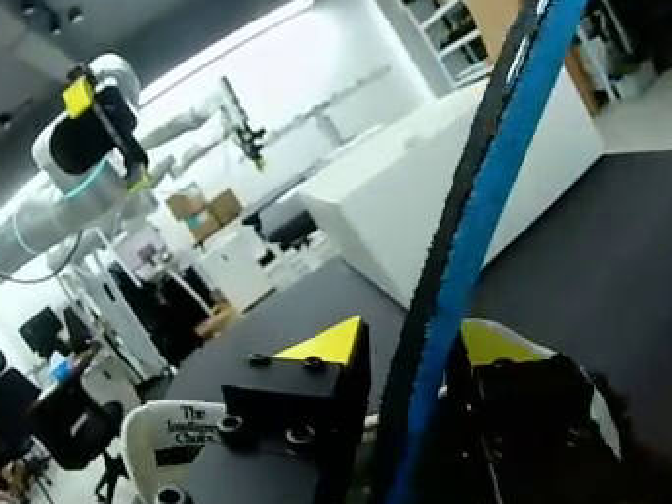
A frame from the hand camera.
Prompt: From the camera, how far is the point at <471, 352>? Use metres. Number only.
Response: 0.091

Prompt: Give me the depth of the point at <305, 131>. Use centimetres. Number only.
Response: 417.2

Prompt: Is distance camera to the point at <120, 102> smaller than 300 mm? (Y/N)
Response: N.

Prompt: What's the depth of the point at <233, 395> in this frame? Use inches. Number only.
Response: 3.2

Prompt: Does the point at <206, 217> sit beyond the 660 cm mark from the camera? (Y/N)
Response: N.

